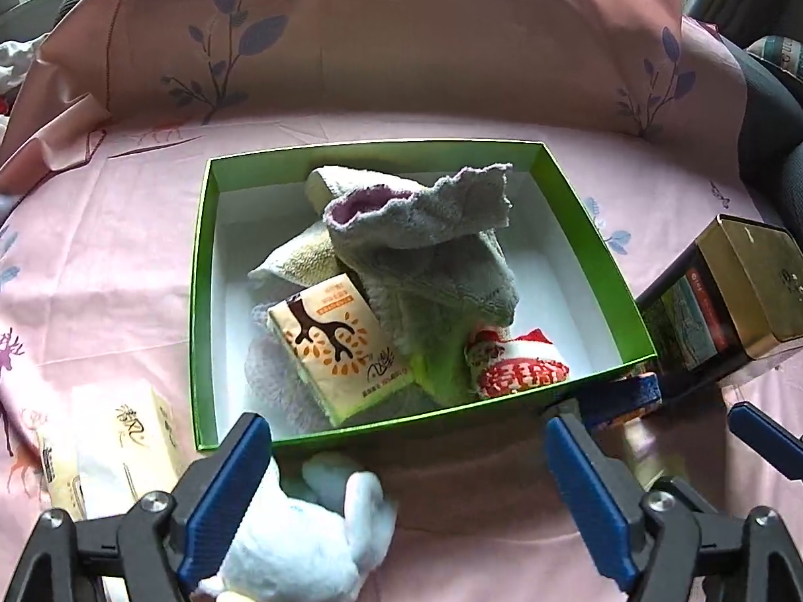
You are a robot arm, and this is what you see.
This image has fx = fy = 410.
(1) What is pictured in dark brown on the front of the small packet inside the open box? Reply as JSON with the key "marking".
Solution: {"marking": "tree"}
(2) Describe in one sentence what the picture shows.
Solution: An open green-edged box holding socks and a small packet sits on a pink patterned cloth, with a plush toy, packages and a tin around it and blue-padded gripper fingers in the foreground.
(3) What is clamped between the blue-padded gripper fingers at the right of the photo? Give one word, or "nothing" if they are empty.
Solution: Nothing
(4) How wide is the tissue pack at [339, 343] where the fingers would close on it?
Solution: Around 5.3 centimeters
